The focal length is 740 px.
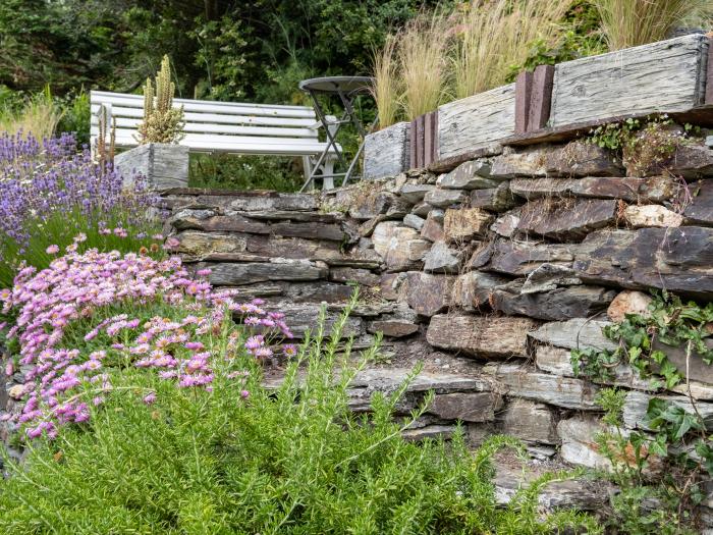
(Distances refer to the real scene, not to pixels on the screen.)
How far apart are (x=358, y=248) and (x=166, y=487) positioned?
3004 millimetres

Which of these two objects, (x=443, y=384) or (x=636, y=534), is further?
(x=443, y=384)

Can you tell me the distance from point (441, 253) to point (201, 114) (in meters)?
4.24

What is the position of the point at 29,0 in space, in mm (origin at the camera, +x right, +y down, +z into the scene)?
(-4651, -3790, 10445)

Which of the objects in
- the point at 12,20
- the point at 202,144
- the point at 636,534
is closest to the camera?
the point at 636,534

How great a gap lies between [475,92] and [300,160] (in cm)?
466

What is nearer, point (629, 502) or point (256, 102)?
point (629, 502)

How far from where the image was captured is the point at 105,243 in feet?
12.9

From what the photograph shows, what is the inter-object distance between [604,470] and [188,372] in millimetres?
1425

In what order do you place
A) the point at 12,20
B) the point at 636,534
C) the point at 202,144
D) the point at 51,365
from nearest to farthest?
the point at 636,534, the point at 51,365, the point at 202,144, the point at 12,20

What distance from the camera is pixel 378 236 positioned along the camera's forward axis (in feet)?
14.3

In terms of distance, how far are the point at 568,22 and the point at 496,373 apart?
2.33m

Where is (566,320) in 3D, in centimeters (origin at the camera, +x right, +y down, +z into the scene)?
(80, 20, 281)

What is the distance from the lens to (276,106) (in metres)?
7.36

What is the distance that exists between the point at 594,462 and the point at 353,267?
191cm

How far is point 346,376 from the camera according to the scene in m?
1.83

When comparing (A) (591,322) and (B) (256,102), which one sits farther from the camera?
(B) (256,102)

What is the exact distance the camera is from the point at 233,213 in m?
4.31

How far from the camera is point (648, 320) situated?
8.20ft

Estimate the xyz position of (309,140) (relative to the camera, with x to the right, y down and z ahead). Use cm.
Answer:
(-46, -125, 721)

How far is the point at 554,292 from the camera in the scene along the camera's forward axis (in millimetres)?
2842

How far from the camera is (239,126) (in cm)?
709

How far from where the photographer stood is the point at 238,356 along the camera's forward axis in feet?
8.06
